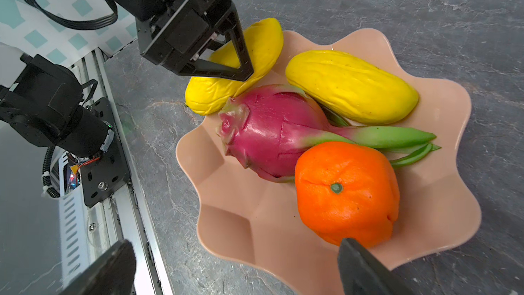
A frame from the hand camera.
Operator: What's the lateral misalignment of the magenta dragon fruit relative to the jaws?
Robot: 3.5cm right.
Operator: Does the round plastic orange appear on the left or right relative to the tool tip?
Robot: Right.
Operator: Tell me if the bowl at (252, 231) is further right than the fingers.
Robot: Yes.
Operator: After a 3cm push forward along its pointing axis, is the end effector still shy of the round plastic orange?
Robot: Yes.
Operator: What depth does the camera see the bowl at?
Robot: 21.7cm.
